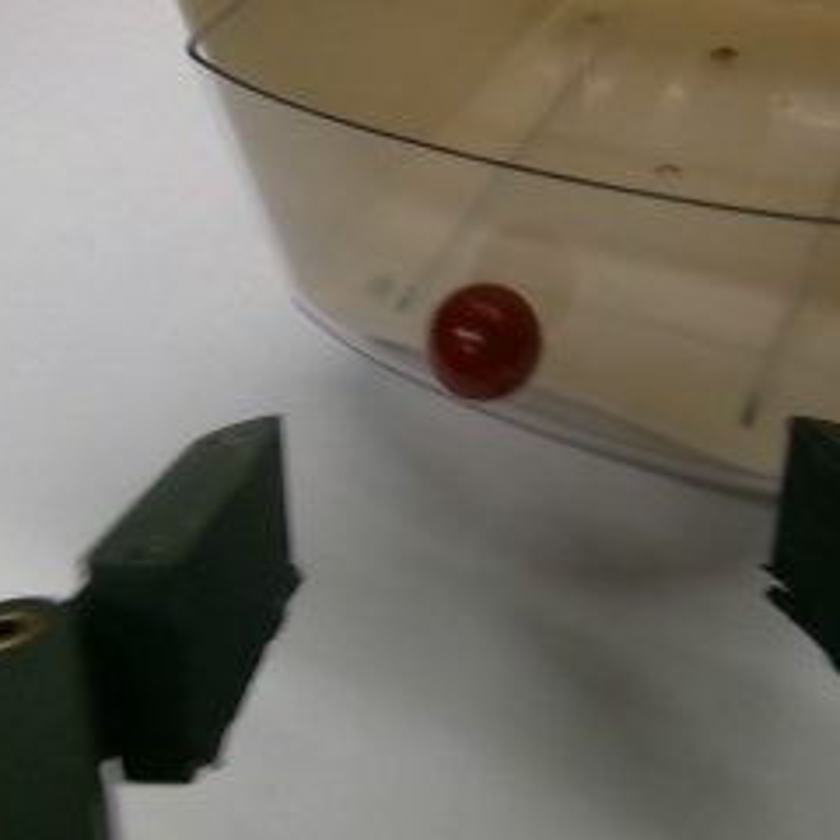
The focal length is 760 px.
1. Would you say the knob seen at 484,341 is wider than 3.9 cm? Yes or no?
No
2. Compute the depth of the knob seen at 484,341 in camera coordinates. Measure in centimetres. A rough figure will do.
12 cm
